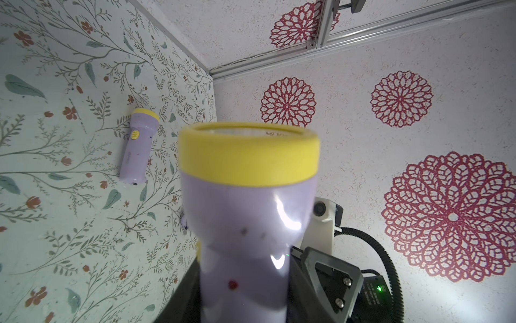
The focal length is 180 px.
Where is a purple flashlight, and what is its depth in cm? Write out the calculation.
Position in the image: (144, 118)
Endpoints: (132, 183), (147, 109)
Span in the image = √((147 - 132)² + (183 - 109)²) = 76 px
Real span ≈ 11.8 cm
Distance = focal length · real span / span in the image = 180 · 11.8 / 76 = 27.9 cm
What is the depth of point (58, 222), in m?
0.211
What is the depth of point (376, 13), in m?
0.517
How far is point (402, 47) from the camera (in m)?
0.571
